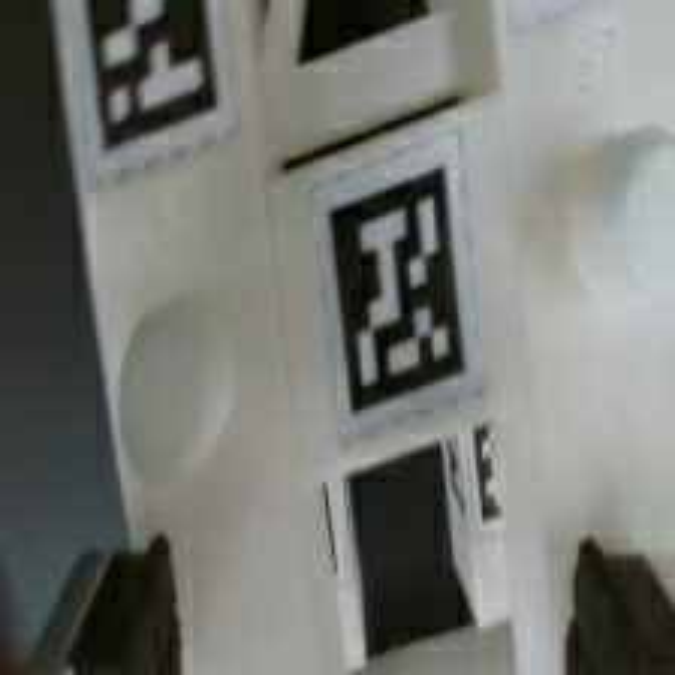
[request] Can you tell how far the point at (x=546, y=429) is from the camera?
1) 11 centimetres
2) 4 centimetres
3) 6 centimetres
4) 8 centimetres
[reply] 4
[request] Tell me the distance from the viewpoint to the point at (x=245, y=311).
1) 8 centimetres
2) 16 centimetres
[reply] 1
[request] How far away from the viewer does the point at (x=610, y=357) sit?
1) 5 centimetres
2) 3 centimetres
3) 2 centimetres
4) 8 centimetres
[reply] 4
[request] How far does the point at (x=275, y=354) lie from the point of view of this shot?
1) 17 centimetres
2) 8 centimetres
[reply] 2
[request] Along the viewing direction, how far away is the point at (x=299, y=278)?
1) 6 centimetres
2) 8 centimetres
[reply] 2
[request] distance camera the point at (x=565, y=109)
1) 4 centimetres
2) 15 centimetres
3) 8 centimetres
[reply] 3
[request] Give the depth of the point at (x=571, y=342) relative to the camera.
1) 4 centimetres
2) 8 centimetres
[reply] 2
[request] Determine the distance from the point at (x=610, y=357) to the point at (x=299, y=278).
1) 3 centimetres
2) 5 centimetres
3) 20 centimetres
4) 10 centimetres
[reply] 2
